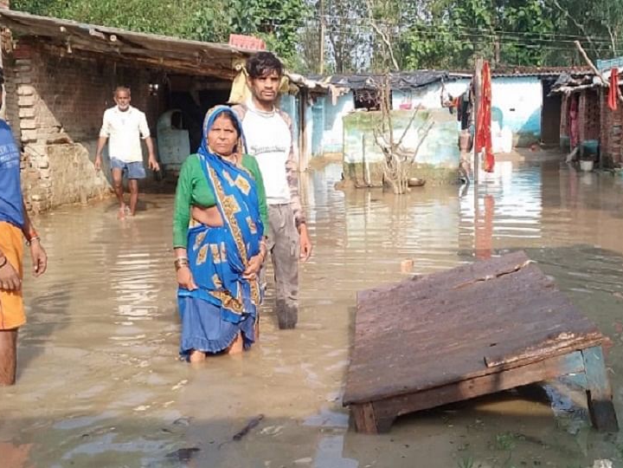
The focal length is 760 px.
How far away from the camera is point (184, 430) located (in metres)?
3.37

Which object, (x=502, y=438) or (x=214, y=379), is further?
(x=214, y=379)

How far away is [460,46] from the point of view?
32510mm

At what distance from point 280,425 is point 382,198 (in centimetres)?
939

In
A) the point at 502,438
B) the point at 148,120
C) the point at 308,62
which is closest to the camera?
the point at 502,438

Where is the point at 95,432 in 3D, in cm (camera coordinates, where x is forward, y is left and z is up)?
(340, 96, -88)

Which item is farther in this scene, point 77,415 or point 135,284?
point 135,284

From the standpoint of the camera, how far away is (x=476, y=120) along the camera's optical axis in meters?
12.9

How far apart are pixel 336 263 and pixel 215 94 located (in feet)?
39.1

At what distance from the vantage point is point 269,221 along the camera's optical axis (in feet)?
15.5

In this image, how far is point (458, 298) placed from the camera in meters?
4.23

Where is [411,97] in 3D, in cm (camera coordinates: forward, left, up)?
(2705, -359, 489)

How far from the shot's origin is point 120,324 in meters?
5.21

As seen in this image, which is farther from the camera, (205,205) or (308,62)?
(308,62)

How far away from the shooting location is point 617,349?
4.28 meters

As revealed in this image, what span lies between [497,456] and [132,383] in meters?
1.98

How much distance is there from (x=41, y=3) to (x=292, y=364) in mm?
13342

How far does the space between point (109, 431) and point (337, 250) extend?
470 cm

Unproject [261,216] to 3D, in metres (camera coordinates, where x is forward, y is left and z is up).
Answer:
(4.40, 0.29, 0.10)

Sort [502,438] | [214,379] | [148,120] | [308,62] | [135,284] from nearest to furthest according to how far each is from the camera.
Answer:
[502,438] < [214,379] < [135,284] < [148,120] < [308,62]

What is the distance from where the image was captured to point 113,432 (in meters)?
3.38

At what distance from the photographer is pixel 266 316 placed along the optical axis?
5.40m

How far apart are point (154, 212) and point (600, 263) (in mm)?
6516
